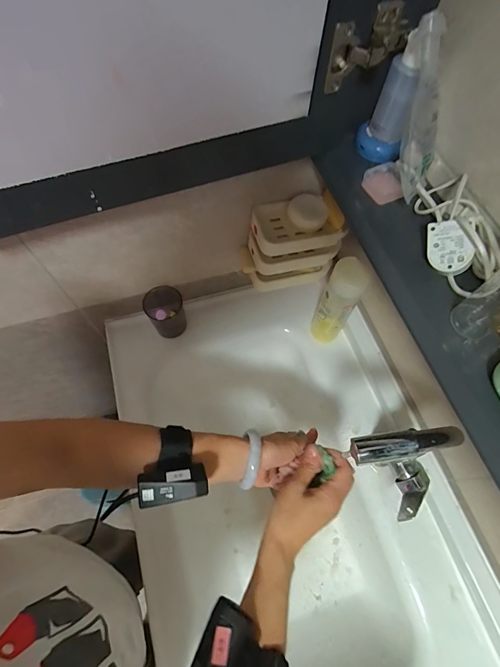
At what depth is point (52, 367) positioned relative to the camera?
75.2 cm

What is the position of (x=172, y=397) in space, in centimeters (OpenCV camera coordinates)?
(-17.1, 14.0, 73.9)

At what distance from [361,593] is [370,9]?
0.85m

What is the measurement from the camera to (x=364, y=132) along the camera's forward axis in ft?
1.44

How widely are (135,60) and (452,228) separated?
316mm

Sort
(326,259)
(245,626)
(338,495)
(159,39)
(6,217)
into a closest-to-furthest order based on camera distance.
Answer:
(159,39)
(245,626)
(6,217)
(338,495)
(326,259)

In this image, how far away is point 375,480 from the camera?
590 millimetres

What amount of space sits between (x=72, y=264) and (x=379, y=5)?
495 millimetres

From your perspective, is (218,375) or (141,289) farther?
(218,375)

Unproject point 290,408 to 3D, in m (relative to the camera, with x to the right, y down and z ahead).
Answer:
(0.090, 0.168, 0.747)

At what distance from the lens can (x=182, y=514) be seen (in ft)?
2.22

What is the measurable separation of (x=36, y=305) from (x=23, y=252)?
129mm

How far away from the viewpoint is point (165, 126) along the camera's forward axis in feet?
1.02

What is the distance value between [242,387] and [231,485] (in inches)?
7.92

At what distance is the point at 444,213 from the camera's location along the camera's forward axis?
377 mm

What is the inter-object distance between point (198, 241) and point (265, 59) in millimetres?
311

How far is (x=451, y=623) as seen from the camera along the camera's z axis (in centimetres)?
53.5

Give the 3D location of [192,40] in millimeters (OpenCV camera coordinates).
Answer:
(-37, -187, 215)

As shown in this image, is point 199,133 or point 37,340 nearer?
point 199,133

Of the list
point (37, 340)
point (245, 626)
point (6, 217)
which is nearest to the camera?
point (245, 626)

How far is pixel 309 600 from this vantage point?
2.004ft

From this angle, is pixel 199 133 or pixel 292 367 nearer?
pixel 199 133

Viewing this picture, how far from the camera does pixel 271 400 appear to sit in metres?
0.75
